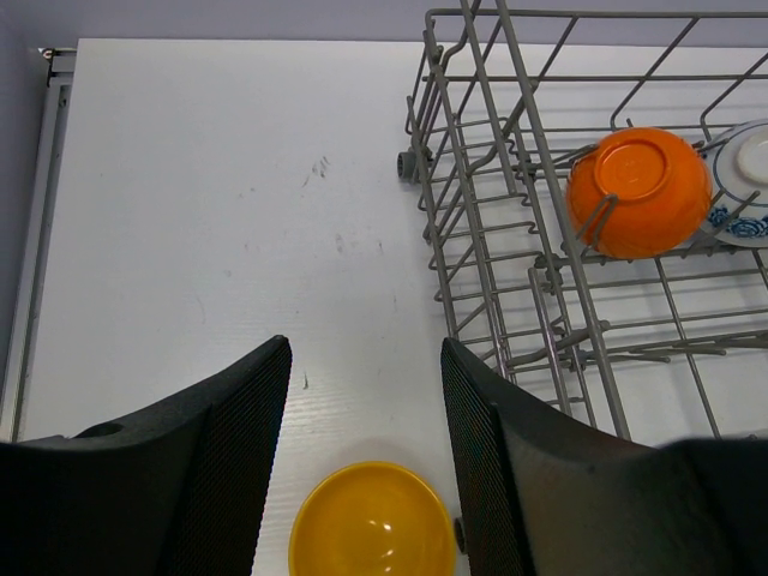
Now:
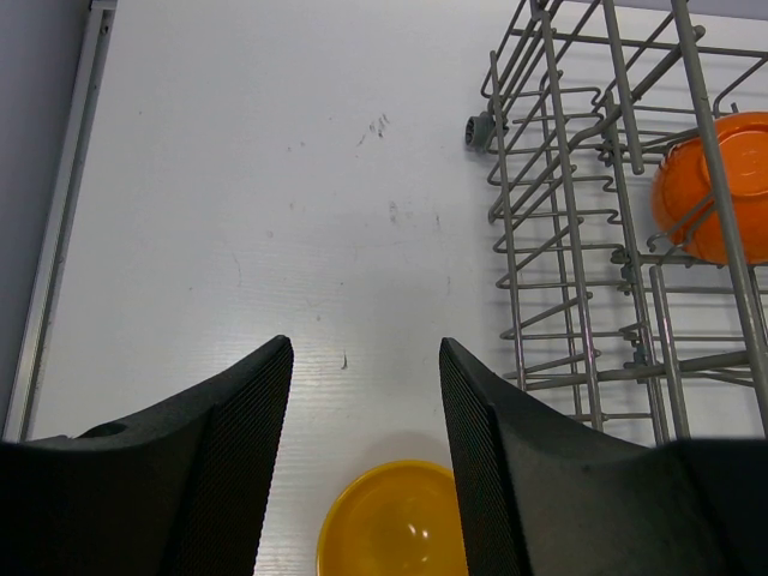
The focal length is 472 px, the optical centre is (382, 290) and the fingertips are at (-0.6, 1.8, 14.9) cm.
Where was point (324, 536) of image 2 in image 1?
[295, 537]
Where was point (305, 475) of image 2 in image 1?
[275, 488]
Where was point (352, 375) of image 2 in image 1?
[313, 393]
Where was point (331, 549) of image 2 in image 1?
[302, 548]
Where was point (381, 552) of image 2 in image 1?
[349, 549]
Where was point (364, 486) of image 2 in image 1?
[328, 489]
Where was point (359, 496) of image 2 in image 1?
[324, 499]
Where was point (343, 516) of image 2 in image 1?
[311, 518]
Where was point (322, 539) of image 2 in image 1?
[292, 540]
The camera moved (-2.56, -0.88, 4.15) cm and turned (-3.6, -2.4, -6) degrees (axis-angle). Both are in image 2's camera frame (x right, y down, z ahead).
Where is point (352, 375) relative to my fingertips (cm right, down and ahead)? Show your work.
Match in image 1: (313, 393)
Lens distortion: small
With the camera's turn undone = (313, 393) rotated by (3.6, 2.4, 6) degrees = (325, 355)
Parallax in x = 325 - 352 = -27 px
Pixels from centre = 325 - 382 = -57 px
Depth = (focal length * move right - pixels from centre * move ahead) / parallax = (472 * (-2.56) - (-57) * 4.15) / (-27) = (-1208.32 - (-236.55)) / (-27) = -971.77 / (-27) = 36.0 cm
Right of the camera = (x - centre x) * depth / focal length = (352 - 382) * 36.0 / 472 = -2.3 cm
Down from the camera = (y - centre y) * depth / focal length = (375 - 290) * 36.0 / 472 = 6.5 cm
From the fingertips = (right, down, depth) - fingertips = (-2.3, 6.5, 36.0) - (-0.6, 1.8, 14.9) = (-1.7, 4.7, 21.1) cm
Between the fingers? no
